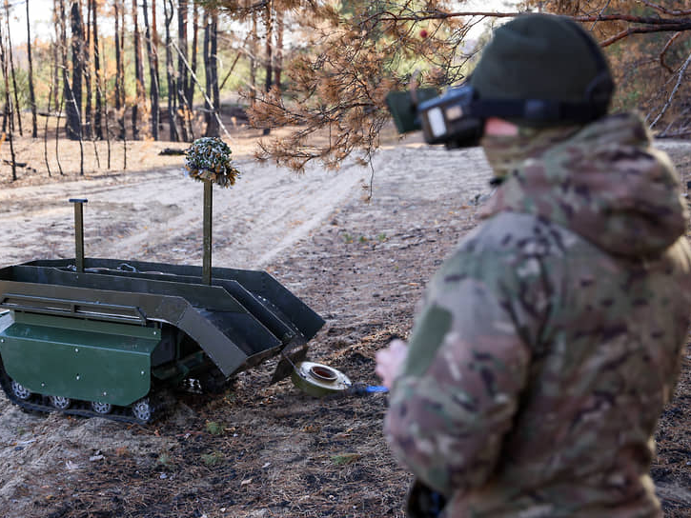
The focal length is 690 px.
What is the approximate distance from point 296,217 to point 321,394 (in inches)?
369

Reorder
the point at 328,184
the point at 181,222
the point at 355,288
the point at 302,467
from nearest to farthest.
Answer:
the point at 302,467 < the point at 355,288 < the point at 181,222 < the point at 328,184

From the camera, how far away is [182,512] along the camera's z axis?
13.4 ft

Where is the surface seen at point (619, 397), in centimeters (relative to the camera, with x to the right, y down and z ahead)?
(55, 28, 138)

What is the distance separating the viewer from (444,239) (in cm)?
1187

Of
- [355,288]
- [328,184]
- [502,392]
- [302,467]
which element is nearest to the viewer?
[502,392]

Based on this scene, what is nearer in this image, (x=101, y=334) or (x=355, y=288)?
(x=101, y=334)

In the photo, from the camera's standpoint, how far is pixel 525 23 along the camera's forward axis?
57.5 inches

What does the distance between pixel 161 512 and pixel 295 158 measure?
9.52 feet

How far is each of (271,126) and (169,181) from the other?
1413cm

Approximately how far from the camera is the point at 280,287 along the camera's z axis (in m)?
6.11

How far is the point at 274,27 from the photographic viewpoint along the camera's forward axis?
5.86m

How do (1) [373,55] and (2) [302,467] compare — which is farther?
(1) [373,55]

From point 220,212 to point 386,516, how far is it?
1162 centimetres

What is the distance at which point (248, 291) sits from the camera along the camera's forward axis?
5.59m

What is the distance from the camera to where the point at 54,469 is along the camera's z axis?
4.58 metres

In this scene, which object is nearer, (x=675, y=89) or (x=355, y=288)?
(x=675, y=89)

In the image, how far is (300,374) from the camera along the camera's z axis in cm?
557

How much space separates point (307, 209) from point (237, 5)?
10334 millimetres

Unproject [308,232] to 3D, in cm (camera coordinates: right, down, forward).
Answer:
(-71, -50, 1321)

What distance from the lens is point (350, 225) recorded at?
14.0 meters

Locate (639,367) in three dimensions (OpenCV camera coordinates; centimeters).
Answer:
(59, 22, 139)

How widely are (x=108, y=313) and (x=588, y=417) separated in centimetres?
451
